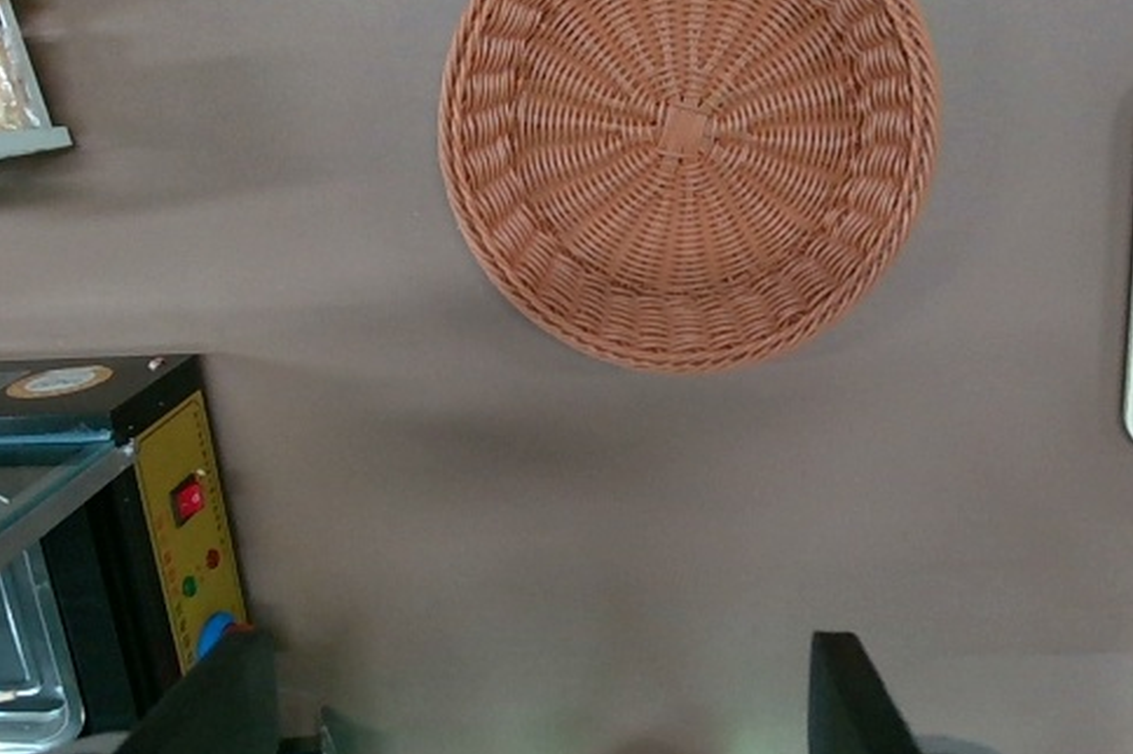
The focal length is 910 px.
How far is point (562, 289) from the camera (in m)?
0.58
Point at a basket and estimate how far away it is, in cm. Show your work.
Pixel: (691, 97)
Opposite edges: (468, 6), (908, 226)
Size in the image = √((908 − 468)² + (226 − 6)²) = 492 px
Physical size ≈ 28.7 cm
Depth = focal length × physical size / size in the image = 910 × 28.7 / 492 = 53.1 cm
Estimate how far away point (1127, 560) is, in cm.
67.5
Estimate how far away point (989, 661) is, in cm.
70.5
